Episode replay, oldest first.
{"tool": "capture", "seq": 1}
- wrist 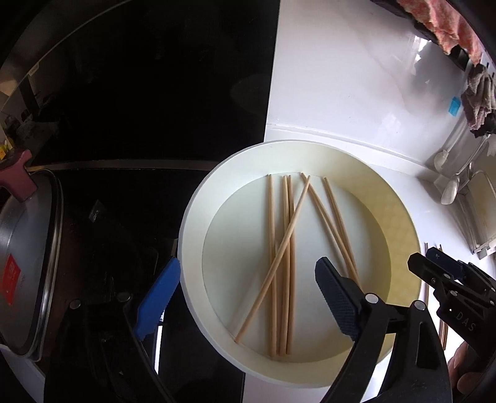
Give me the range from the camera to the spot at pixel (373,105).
26.1 centimeters
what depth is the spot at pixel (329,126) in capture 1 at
32.3 centimeters
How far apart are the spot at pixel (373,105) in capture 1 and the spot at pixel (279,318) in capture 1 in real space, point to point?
37.9 centimeters
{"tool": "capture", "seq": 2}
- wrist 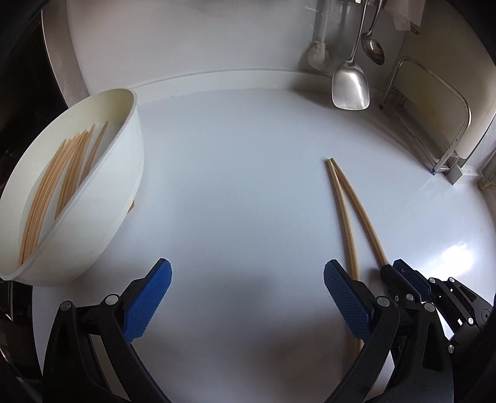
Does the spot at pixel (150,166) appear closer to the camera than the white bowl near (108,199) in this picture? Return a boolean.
false
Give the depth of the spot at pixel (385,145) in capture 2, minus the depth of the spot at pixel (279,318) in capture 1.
7.0 centimeters
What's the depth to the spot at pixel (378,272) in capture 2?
14.5 centimeters
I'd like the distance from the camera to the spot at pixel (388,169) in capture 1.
35.7 centimeters
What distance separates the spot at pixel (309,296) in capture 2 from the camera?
13.8 centimeters
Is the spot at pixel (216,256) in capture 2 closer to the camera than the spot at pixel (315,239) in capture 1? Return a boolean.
true
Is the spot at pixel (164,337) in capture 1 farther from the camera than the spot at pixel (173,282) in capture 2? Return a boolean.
true
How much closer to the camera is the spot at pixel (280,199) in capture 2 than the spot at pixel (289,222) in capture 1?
5.6 centimeters
